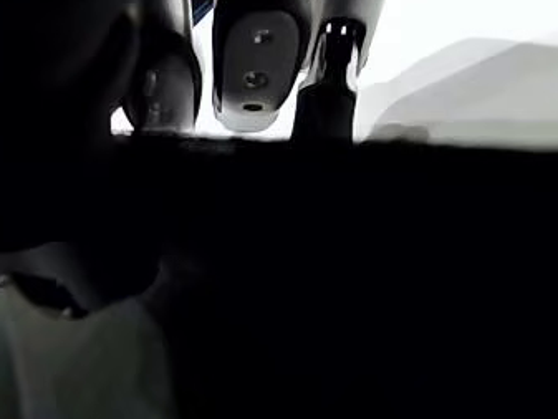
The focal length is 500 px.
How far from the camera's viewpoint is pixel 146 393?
0.08m

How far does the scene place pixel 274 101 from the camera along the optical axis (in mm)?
127

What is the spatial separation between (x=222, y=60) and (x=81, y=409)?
7.8 cm

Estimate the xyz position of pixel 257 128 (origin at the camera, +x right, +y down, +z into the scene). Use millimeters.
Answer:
(-6, -23, 137)

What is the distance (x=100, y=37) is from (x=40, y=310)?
0.156 feet

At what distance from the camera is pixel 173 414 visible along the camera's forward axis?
0.07m

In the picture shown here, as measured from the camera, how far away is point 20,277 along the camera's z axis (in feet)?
0.23

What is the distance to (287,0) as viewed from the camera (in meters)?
0.11

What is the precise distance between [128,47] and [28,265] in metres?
0.04

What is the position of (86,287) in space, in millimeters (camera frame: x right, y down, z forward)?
(-29, 12, 74)

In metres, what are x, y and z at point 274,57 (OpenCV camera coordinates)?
(-0.001, -0.036, 0.114)

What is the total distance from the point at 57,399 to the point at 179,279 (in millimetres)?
27

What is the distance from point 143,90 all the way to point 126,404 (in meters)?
0.07

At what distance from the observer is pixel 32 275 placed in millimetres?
69

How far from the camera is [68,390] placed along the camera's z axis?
0.08 metres

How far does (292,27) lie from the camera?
0.363 feet

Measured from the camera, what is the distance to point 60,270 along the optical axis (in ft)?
0.23
